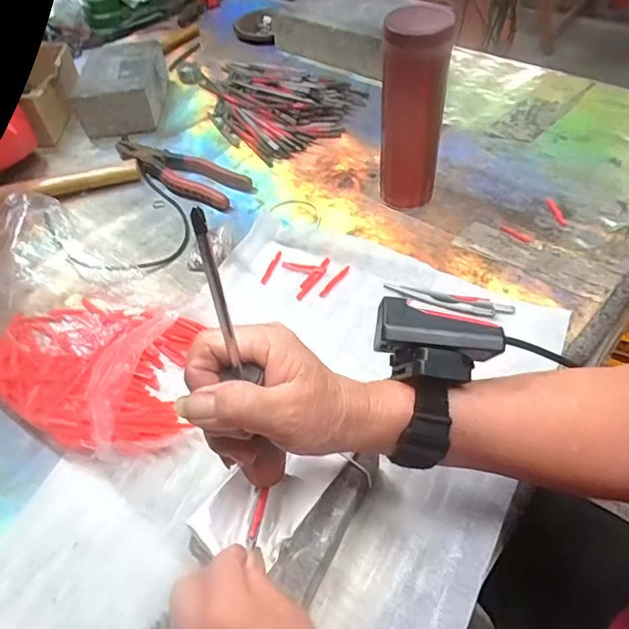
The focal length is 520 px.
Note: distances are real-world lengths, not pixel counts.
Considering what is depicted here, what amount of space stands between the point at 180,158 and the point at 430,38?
1.106 feet

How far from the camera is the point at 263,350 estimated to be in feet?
0.852

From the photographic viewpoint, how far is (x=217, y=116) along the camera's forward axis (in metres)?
0.716

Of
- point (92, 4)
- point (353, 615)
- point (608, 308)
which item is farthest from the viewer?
point (92, 4)

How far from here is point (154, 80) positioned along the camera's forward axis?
724 mm

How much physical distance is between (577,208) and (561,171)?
64 mm

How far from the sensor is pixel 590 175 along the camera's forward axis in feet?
1.920

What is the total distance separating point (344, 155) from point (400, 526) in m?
0.448

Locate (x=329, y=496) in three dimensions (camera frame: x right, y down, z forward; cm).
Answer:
(1.0, 11.8, 33.7)

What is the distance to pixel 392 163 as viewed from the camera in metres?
0.542

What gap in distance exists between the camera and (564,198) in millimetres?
557

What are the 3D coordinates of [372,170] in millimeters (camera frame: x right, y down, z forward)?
(70, -173, 621)

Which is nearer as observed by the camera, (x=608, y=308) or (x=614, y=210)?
(x=608, y=308)

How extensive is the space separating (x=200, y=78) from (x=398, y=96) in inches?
17.37

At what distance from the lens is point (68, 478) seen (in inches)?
15.51

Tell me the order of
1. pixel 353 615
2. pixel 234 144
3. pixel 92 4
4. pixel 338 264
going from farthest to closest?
pixel 92 4, pixel 234 144, pixel 338 264, pixel 353 615

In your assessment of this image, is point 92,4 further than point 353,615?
Yes

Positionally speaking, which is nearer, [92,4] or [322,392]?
[322,392]

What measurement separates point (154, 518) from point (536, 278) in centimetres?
39.0

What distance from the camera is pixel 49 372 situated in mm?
443

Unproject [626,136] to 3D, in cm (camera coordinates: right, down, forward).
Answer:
(37.5, -21.4, 62.4)

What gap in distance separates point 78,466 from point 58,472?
16mm

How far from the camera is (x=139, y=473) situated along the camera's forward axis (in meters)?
0.388
